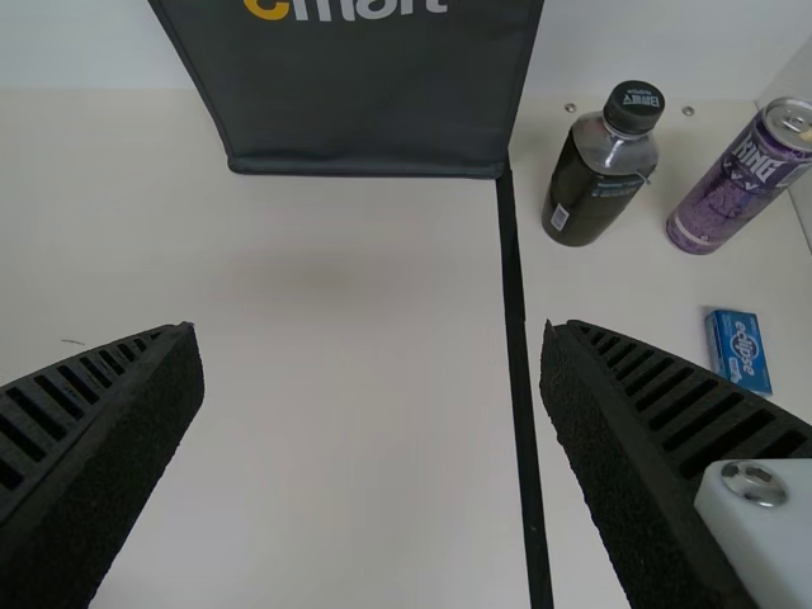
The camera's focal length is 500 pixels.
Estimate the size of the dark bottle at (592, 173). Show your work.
Real size ≈ 16.3 cm
Edges: (547, 232), (658, 90)
Apparent size = sqrt((658 - 547)^2 + (232 - 90)^2) = 180 px
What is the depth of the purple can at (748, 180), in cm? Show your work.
Real size ≈ 5.5 cm
Edges: (724, 153), (768, 202)
Apparent size = sqrt((768 - 724)^2 + (202 - 153)^2) = 66 px
Distance from the camera = focal length * real size / apparent size = 500 * 5.5 / 66 = 41.7 cm
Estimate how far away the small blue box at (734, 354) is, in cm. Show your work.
Real size ≈ 4.4 cm
Edges: (711, 359), (762, 349)
Apparent size = sqrt((762 - 711)^2 + (359 - 349)^2) = 52 px
Distance from the camera = focal length * real size / apparent size = 500 * 4.4 / 52 = 42.3 cm
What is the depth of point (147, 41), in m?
0.537
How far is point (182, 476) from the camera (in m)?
0.410
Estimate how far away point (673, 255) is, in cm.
50.7
